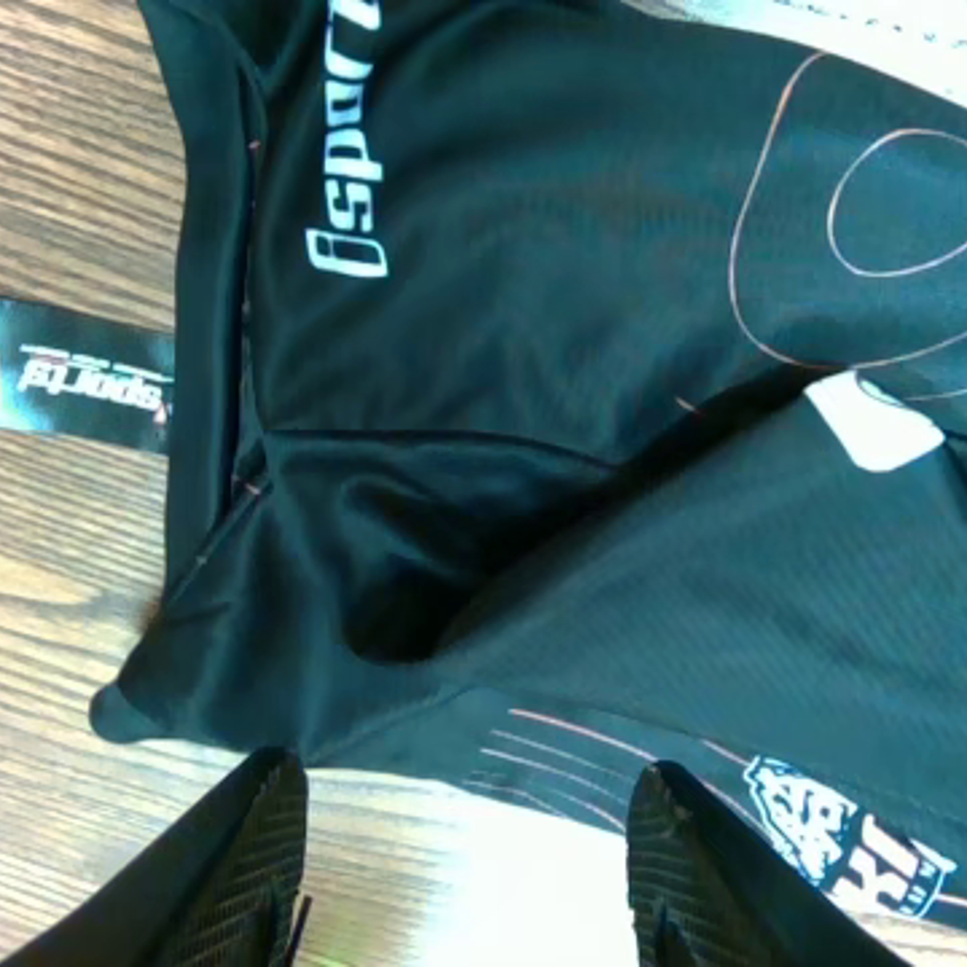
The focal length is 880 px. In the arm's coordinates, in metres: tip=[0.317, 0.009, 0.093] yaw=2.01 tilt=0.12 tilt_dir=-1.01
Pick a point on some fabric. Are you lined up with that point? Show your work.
Fabric: pixel (562, 562)
Where the gripper would land: (526, 444)
Gap right in the picture ≈ 0.009 m
Gap up in the picture ≈ -0.023 m
Picture right, in the arm's axes = (cos(yaw), sin(yaw)) = (cos(2.01), sin(2.01)) = (-0.425, 0.905)
Picture up, in the arm's axes = (-sin(yaw), cos(yaw)) = (-0.905, -0.425)
Move = gap right × picture right + gap up × picture up = 0.009 × (-0.425, 0.905) + (-0.023) × (-0.905, -0.425) = (0.017, 0.018) m
New position = tip + move = (0.317, 0.009) + (0.017, 0.018) = (0.334, 0.027) m
Length of the move = √(0.017² + 0.018²) = 0.025 m
Lined up (within 0.02 m)? 0.025 ≥ 0.02, so no
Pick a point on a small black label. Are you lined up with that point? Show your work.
Small black label: pixel (73, 366)
Where the gripper would land: (526, 444)
Gap right in the picture ≈ -0.100 m
Gap up in the picture ≈ 0.008 m
Picture right, in the arm's axes = (cos(yaw), sin(yaw)) = (cos(2.01), sin(2.01)) = (-0.425, 0.905)
Picture up, in the arm's axes = (-sin(yaw), cos(yaw)) = (-0.905, -0.425)
Move = gap right × picture right + gap up × picture up = -0.100 × (-0.425, 0.905) + 0.008 × (-0.905, -0.425) = (0.035, -0.094) m
New position = tip + move = (0.317, 0.009) + (0.035, -0.094) = (0.352, -0.085) m
Length of the move = √(0.035² + (-0.094)²) = 0.100 m
Lined up (within 0.02 m)? 0.100 ≥ 0.02, so no
